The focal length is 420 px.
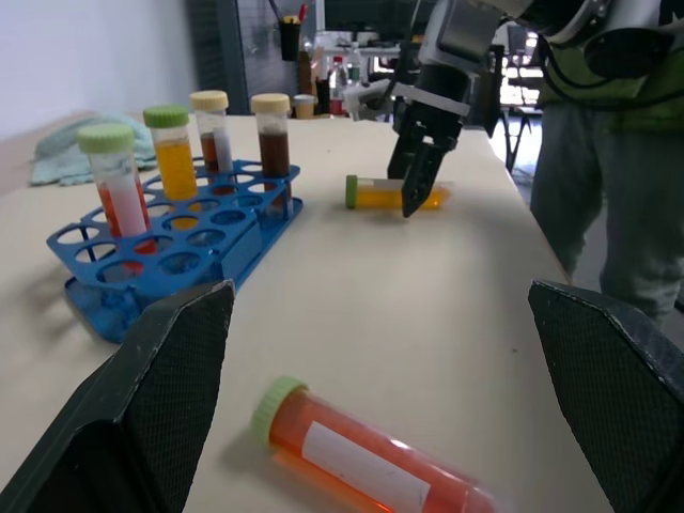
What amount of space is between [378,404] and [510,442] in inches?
2.66

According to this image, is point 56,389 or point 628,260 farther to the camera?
point 628,260

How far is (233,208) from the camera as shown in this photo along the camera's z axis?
1.122 feet

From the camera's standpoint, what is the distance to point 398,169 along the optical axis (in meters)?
0.435

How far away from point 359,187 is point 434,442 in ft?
0.944

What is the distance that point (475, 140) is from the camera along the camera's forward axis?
2.308 feet

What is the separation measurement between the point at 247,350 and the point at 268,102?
224 mm

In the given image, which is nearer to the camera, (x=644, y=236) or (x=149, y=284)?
(x=149, y=284)

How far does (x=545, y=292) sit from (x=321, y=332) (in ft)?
0.648

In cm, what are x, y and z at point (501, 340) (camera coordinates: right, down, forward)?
(10.3, 5.2, 27.3)

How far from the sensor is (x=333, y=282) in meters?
0.331

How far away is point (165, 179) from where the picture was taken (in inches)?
13.87

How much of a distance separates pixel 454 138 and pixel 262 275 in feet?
0.728

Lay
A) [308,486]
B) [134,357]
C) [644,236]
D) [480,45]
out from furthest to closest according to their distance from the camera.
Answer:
[644,236] → [480,45] → [308,486] → [134,357]

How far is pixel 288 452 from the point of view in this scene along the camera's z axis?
0.191m

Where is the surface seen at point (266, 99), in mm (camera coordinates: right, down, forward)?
(-67, -143, 374)

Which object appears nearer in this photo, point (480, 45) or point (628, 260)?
point (480, 45)

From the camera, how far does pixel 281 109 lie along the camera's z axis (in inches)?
14.84

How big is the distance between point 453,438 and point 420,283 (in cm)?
13.9

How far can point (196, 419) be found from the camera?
0.077m

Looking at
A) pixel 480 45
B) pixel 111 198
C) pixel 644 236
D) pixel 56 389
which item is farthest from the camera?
pixel 644 236

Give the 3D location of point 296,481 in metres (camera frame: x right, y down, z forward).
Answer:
(-0.021, 0.101, 0.191)

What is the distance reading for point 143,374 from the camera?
0.061m
